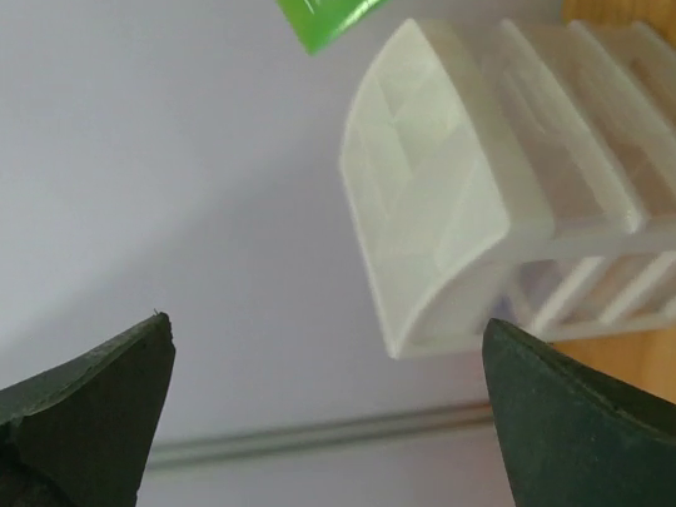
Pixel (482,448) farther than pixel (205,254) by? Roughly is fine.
11 centimetres
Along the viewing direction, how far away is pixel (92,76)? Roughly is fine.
54 centimetres
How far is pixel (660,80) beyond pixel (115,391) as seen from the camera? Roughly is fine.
34 centimetres
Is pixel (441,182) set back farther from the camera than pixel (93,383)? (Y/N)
Y
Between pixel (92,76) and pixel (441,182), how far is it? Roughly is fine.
37 centimetres
